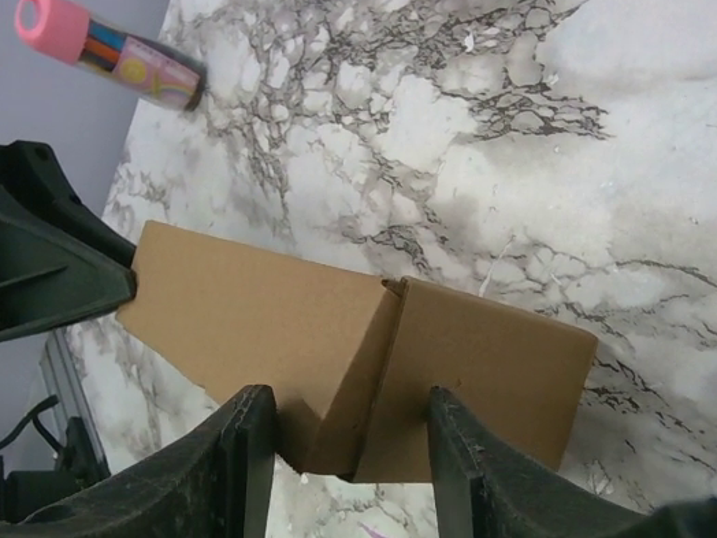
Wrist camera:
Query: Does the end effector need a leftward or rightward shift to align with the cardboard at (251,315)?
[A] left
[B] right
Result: A
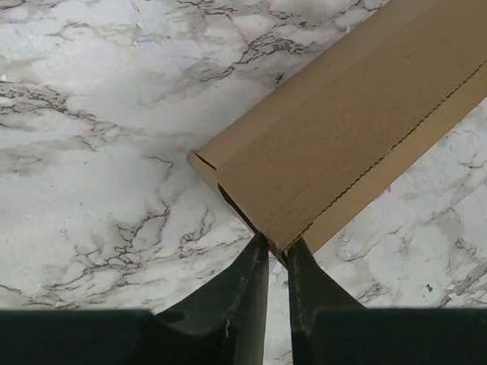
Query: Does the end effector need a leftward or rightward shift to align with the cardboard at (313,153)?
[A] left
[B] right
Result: B
